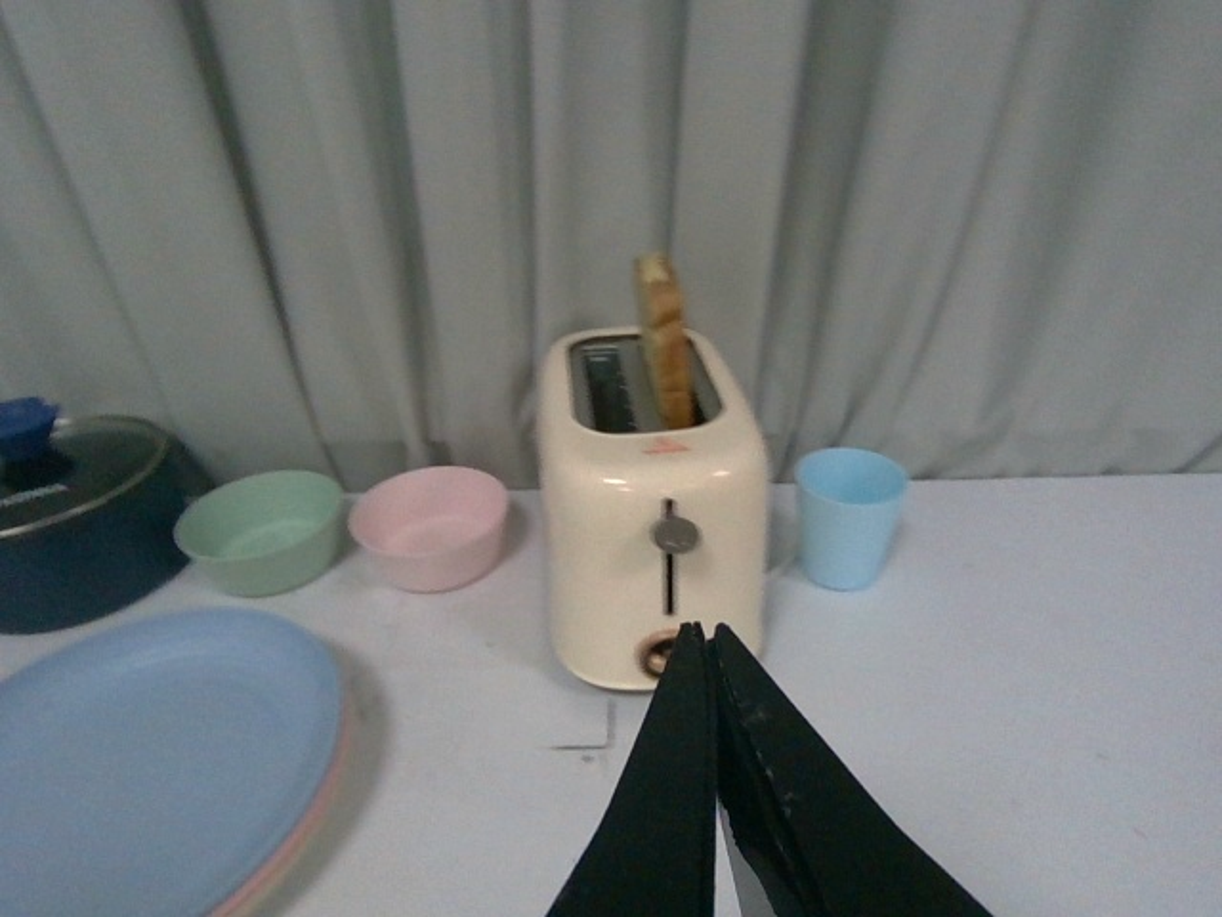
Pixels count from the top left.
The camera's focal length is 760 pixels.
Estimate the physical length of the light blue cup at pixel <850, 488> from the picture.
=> around 4.1 inches
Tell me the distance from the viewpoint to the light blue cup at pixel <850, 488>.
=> 22.3 inches or so.
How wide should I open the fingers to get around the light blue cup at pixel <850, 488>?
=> Something like 2.6 inches.
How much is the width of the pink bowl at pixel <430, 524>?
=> roughly 4.5 inches
